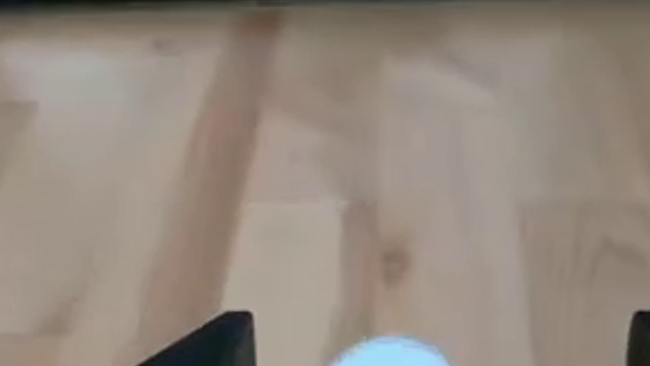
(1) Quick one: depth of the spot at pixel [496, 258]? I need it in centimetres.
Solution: 22.8 centimetres
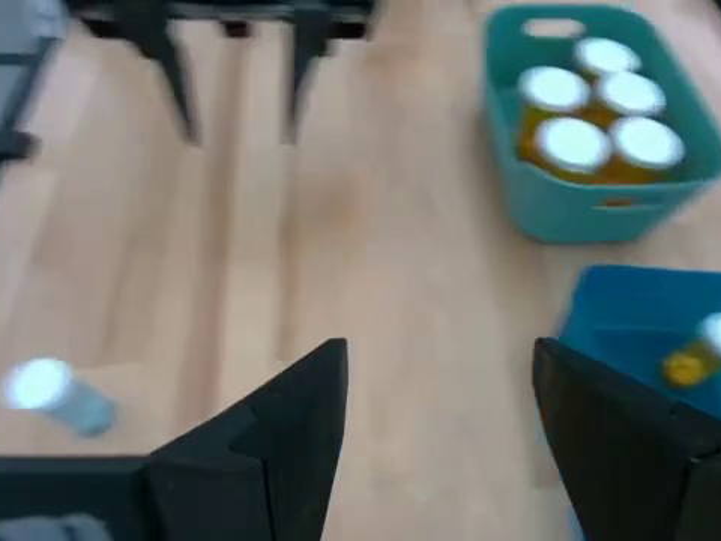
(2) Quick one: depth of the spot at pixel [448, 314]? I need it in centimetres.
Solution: 33.2 centimetres
